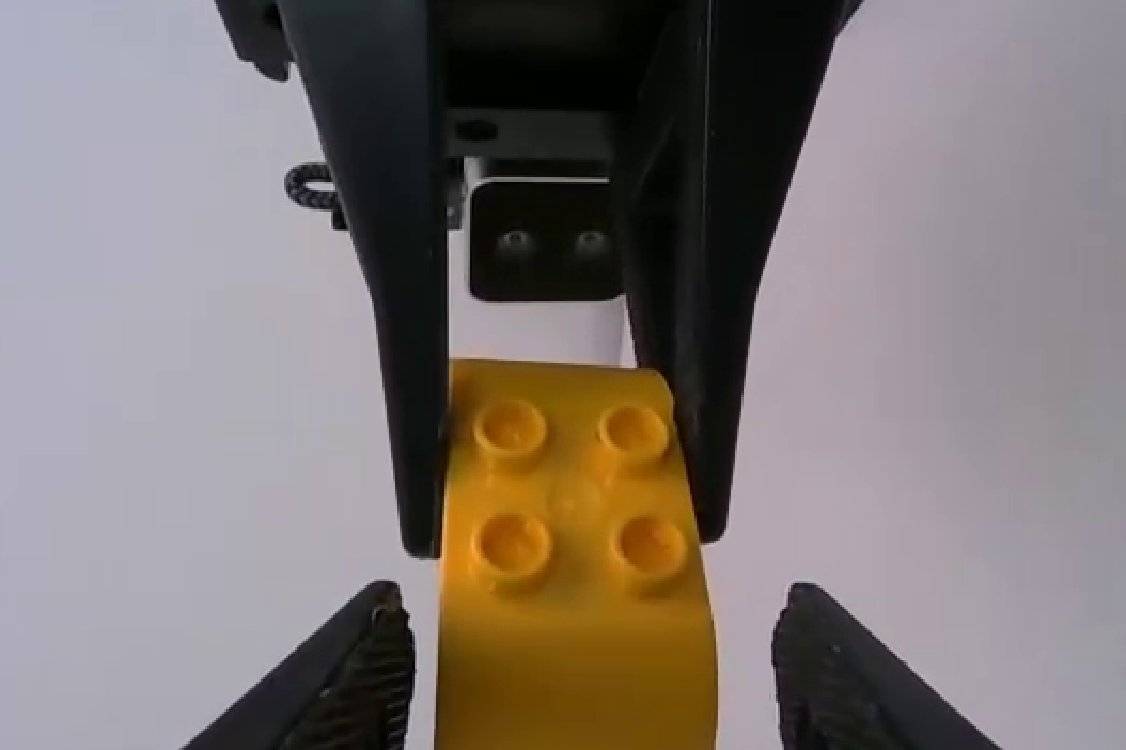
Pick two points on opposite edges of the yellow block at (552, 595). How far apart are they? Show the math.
Physical span ≈ 3.1 cm
Edges: (440, 591), (709, 601)
Span in pixels = √((709 − 440)² + (601 − 591)²) = 269 px
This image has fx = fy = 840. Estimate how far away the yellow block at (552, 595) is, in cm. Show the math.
Depth = focal length × physical span ÷ span in pixels = 840 × 3.1 ÷ 269 = 9.7 cm
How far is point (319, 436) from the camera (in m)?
0.485
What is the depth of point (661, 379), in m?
0.120
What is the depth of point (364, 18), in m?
0.094
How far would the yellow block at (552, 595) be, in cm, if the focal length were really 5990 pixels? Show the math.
Depth = focal length × physical span ÷ span in pixels = 5990 × 3.1 ÷ 269 = 69.0 cm
